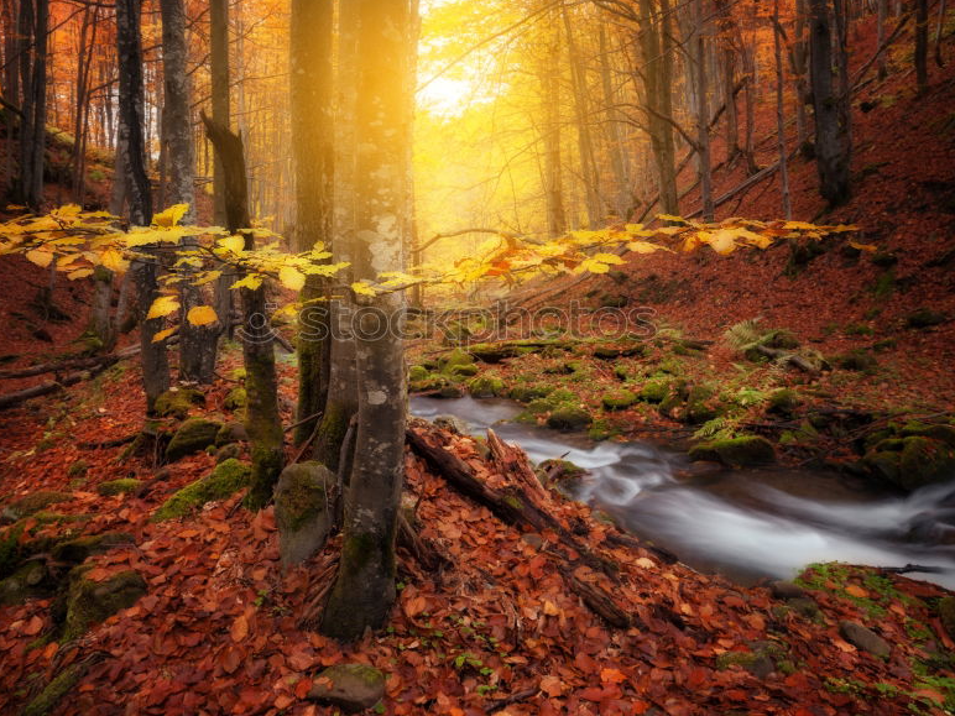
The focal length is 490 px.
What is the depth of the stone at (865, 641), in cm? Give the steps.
Endpoints: (839, 625), (890, 653)
True size ≈ 44.2 cm
Size in pixels = √((890 − 839)² + (653 − 625)²) = 58 px
Distance from the camera = focal length × true size ÷ size in pixels = 490 × 44.2 ÷ 58 = 373.4 cm
